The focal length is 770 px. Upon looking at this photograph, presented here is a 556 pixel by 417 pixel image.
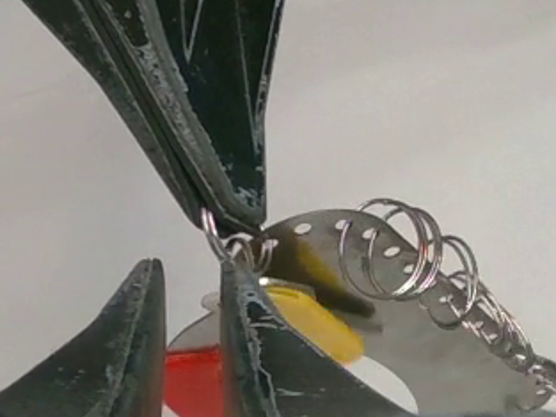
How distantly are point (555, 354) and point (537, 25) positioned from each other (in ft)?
0.766

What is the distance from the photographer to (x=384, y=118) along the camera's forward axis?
1.923 ft

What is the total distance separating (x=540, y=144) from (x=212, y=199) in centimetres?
41.3

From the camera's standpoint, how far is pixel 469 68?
22.43 inches

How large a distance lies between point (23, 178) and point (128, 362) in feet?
2.328

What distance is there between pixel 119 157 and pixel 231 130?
1.830 feet

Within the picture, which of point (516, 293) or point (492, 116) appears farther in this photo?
point (492, 116)

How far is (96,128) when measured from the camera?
0.734 m

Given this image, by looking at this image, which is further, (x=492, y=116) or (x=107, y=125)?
(x=107, y=125)

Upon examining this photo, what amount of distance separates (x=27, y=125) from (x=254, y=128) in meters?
0.673

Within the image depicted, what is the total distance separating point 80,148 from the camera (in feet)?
2.410

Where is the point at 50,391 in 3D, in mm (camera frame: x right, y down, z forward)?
(-25, 20, 83)

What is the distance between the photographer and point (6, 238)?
2.416 ft

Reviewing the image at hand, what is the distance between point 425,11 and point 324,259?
1.557ft

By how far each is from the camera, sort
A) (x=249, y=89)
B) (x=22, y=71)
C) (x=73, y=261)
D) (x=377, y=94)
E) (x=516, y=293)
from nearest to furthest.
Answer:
(x=249, y=89) → (x=516, y=293) → (x=377, y=94) → (x=73, y=261) → (x=22, y=71)

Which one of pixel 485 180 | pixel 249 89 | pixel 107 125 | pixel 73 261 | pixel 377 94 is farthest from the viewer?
pixel 107 125

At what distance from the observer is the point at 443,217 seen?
537 millimetres

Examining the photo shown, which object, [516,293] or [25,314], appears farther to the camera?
[25,314]

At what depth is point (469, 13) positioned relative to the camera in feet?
1.926

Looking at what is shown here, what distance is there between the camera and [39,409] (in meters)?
0.077

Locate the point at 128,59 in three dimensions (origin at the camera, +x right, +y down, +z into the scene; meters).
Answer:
(-0.031, -0.031, 0.155)

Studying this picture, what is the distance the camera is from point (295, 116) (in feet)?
2.055

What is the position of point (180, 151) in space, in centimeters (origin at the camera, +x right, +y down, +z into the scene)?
(-2.1, -1.2, 15.7)
